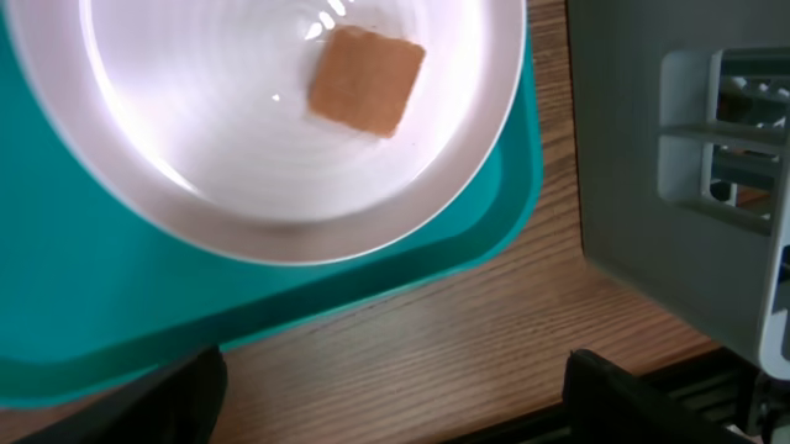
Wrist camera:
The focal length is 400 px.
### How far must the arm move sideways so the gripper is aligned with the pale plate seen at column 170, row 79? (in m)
Approximately 0.092 meters left.

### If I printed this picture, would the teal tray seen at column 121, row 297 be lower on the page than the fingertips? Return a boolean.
False.

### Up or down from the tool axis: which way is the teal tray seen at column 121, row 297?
You'd move down.

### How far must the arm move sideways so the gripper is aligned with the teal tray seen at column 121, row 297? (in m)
Approximately 0.135 meters left.

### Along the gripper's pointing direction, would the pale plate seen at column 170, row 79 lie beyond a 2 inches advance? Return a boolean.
True

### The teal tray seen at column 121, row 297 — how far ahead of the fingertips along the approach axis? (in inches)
Roughly 3.5 inches.

